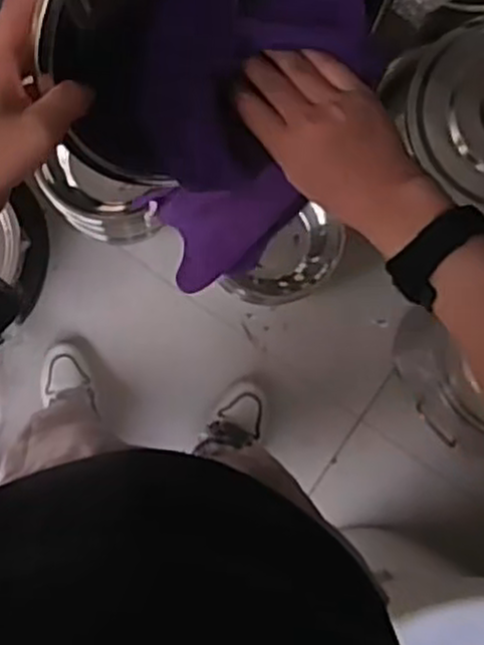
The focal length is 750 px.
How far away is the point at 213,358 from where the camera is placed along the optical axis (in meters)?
1.458

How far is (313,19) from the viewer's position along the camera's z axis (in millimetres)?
487

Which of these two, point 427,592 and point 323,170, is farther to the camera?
point 427,592

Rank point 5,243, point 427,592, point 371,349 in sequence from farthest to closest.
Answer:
point 371,349 > point 5,243 > point 427,592

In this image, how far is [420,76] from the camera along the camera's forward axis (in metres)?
1.042

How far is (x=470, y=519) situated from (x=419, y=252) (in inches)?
37.97

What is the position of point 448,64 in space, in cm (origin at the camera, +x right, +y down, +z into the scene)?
(27.3, -35.1, 103.4)

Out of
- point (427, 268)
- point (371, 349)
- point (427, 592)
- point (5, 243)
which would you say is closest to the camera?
point (427, 268)

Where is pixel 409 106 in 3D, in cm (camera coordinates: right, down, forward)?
(22.5, -30.0, 105.3)

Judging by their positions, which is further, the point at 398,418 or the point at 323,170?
the point at 398,418

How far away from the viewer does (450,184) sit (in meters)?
1.096

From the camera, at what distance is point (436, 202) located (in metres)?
0.488

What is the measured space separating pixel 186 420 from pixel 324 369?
0.272 m

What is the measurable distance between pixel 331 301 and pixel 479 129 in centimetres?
43.3

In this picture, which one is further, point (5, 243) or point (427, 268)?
point (5, 243)

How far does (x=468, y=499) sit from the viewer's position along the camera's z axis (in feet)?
4.383

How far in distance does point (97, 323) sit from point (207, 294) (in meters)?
0.215

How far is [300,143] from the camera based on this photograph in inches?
19.42

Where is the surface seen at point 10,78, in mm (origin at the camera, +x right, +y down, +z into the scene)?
(-126, -134, 386)

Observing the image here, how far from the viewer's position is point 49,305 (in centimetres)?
137.7

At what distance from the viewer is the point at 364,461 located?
142.9 centimetres

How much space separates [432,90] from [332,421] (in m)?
0.641

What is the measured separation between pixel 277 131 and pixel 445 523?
1026mm
